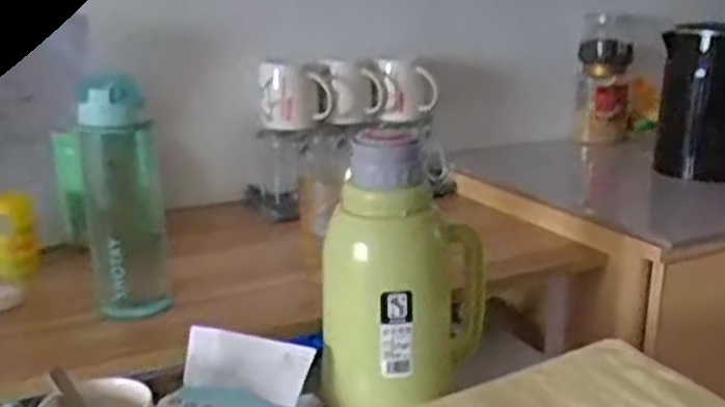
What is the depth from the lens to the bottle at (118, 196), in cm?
81.1
